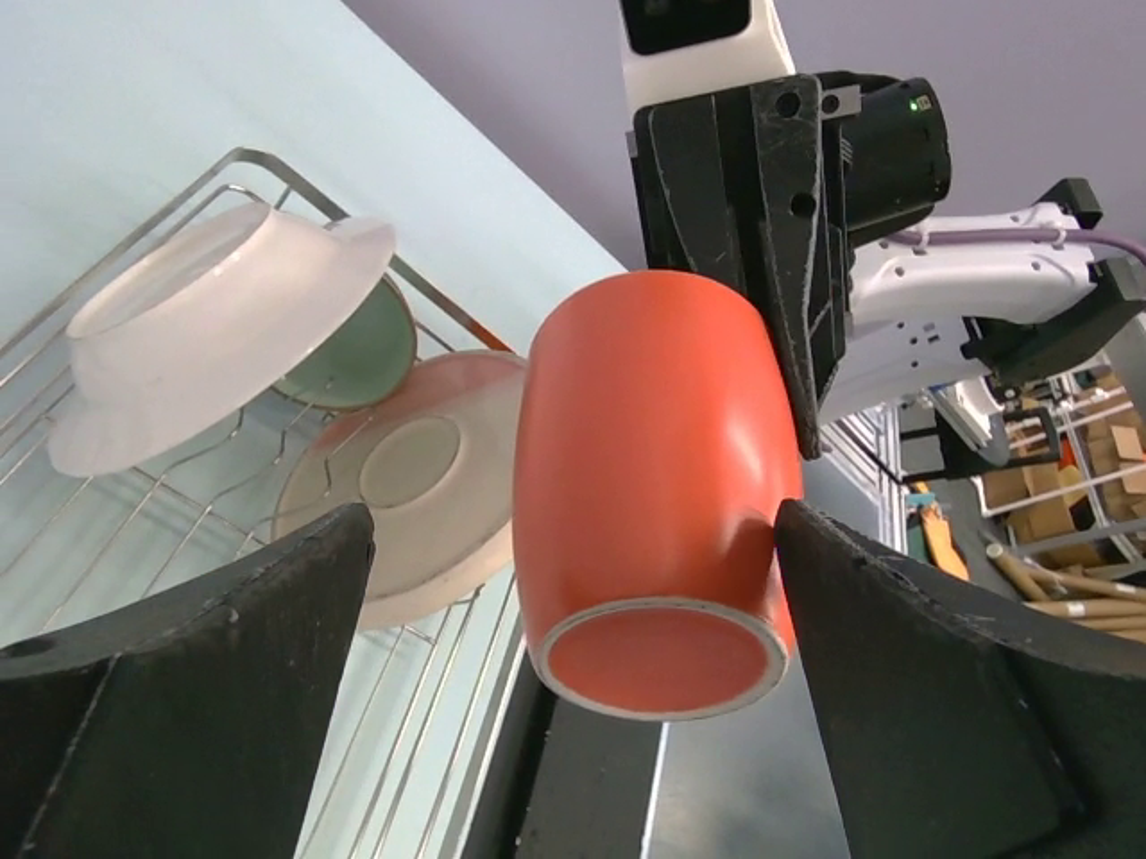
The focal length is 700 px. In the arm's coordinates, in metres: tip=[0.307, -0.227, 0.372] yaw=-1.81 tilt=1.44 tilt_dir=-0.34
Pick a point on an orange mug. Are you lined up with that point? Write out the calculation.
Orange mug: pixel (658, 464)
Going straight down, the gripper lands at: (535, 535)
Gap right in the image ≈ 0.016 m
Gap up in the image ≈ 0.014 m
Image right, in the arm's axes = (cos(yaw), sin(yaw)) = (cos(-1.81), sin(-1.81)) = (-0.237, -0.972)
Image up, in the arm's axes = (-sin(yaw), cos(yaw)) = (0.972, -0.237)
Move = gap right · image right + gap up · image up = 0.016 · (-0.237, -0.972) + 0.014 · (0.972, -0.237) = (0.010, -0.019) m
New position = tip + move = (0.307, -0.227) + (0.010, -0.019) = (0.317, -0.246) m
Length of the move = √(0.010² + (-0.019)²) = 0.021 m
Lined up (within 0.02 m)? 0.021 ≥ 0.02, so no
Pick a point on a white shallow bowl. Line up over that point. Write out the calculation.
White shallow bowl: pixel (212, 317)
Going straight down, the gripper lands at: (535, 535)
Gap right in the image ≈ -0.060 m
Gap up in the image ≈ 0.148 m
Image right, in the arm's axes = (cos(yaw), sin(yaw)) = (cos(-1.81), sin(-1.81)) = (-0.237, -0.972)
Image up, in the arm's axes = (-sin(yaw), cos(yaw)) = (0.972, -0.237)
Move = gap right · image right + gap up · image up = -0.060 · (-0.237, -0.972) + 0.148 · (0.972, -0.237) = (0.158, 0.023) m
New position = tip + move = (0.307, -0.227) + (0.158, 0.023) = (0.465, -0.204) m
Length of the move = √(0.158² + 0.023²) = 0.160 m
Lined up already (within 0.02 m)? 0.160 ≥ 0.02, so no
